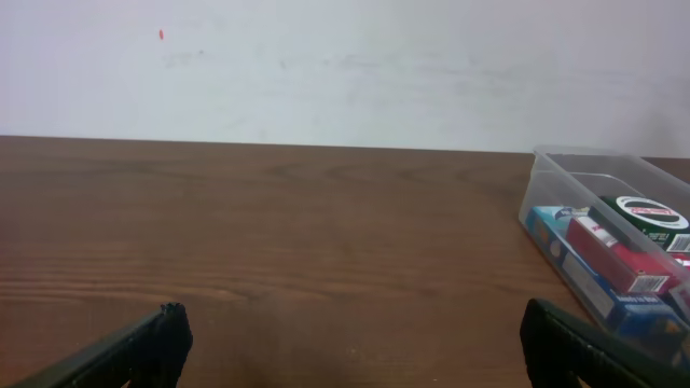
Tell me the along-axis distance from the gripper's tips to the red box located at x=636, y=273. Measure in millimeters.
Approx. 165 millimeters.

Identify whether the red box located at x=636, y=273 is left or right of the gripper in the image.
My answer: right.

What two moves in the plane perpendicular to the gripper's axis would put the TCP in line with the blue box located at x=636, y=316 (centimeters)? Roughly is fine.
It's 25 centimeters right and 15 centimeters down in the gripper's frame.

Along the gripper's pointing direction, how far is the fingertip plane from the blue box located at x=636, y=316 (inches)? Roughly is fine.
Roughly 6 inches ahead of the tips.

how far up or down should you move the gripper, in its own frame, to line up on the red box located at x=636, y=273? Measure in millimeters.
The up/down move of the end effector in its own frame that lines it up with the red box located at x=636, y=273 is 117 millimeters down.

